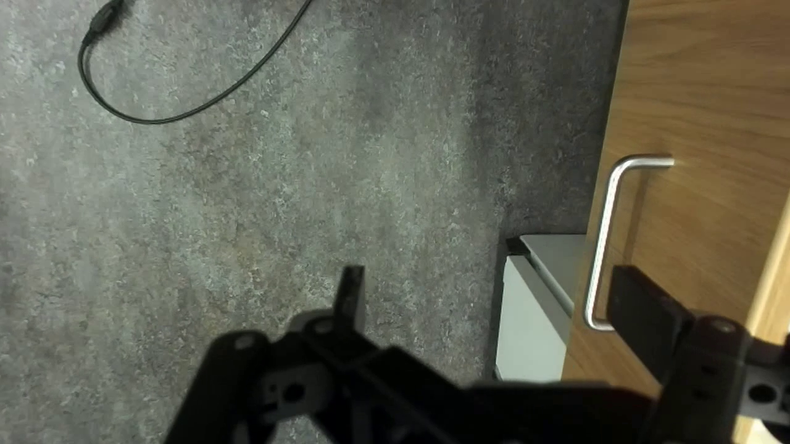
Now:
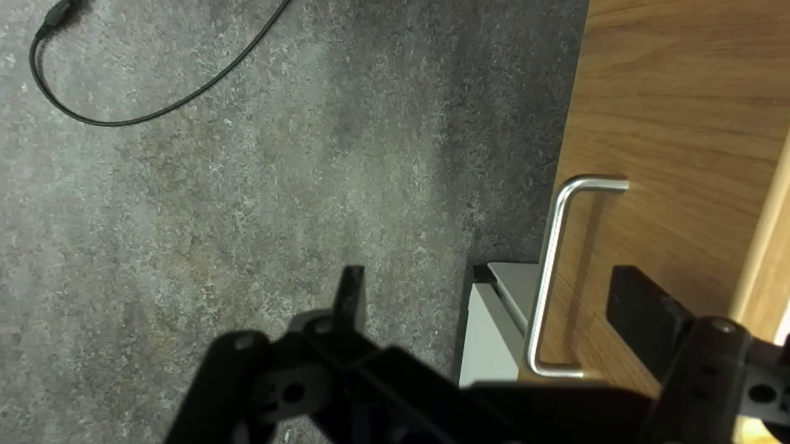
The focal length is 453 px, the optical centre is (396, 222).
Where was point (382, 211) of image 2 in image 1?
[416, 190]
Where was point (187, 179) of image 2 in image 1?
[229, 170]
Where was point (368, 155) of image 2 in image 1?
[400, 137]
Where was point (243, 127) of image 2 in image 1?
[279, 117]
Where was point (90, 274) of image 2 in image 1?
[145, 264]
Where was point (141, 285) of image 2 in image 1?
[192, 271]
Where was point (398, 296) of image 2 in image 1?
[433, 272]
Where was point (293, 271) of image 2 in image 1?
[333, 252]
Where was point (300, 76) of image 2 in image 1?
[330, 64]
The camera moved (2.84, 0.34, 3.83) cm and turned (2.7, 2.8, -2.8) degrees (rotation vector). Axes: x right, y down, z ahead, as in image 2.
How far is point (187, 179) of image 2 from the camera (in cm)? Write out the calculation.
Same point in image 1: (229, 170)
Lens distortion: small
With the camera's turn undone = (229, 170) rotated by (-2.7, -2.8, 2.8) degrees = (207, 182)
Shift in x = 207 - 187 = 20 px
Pixels from centre = 207 - 396 = -189 px
Depth = (focal length · move right - pixels from centre · move ahead) / shift = (453 · 2.84 - (-189) · 3.83) / 20 = (1286.52 - (-723.87)) / 20 = 2010.39 / 20 = 100.5 cm
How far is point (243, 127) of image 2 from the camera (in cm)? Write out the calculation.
Same point in image 1: (279, 117)
Lens distortion: small
With the camera's turn undone = (279, 117) rotated by (-2.7, -2.8, 2.8) degrees = (261, 132)
Shift in x = 261 - 243 = 18 px
Pixels from centre = 261 - 396 = -135 px
Depth = (focal length · move right - pixels from centre · move ahead) / shift = (453 · 2.84 - (-135) · 3.83) / 18 = (1286.52 - (-517.05)) / 18 = 1803.57 / 18 = 100.2 cm
